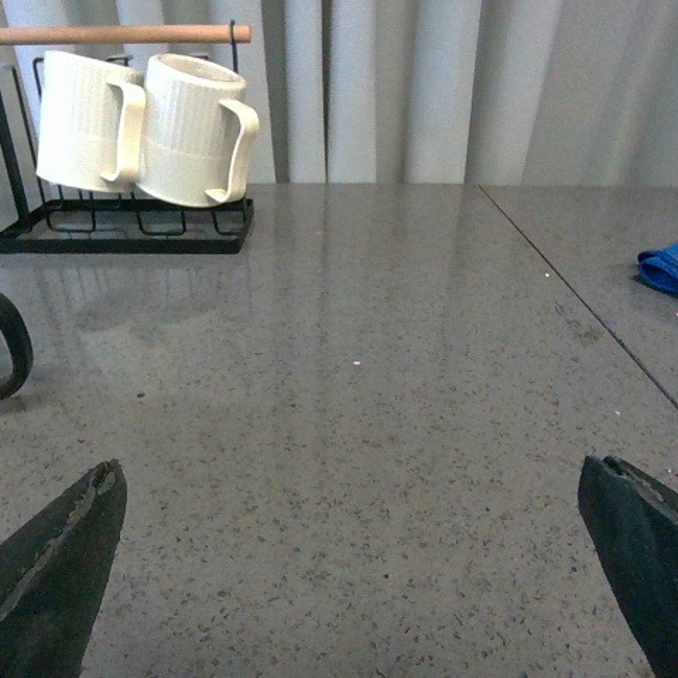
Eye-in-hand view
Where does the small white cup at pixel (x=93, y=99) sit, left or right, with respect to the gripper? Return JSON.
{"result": "left"}
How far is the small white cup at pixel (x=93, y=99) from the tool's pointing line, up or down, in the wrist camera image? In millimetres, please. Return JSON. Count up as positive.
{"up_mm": 19}
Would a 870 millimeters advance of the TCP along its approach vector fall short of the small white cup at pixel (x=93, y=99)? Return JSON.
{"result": false}
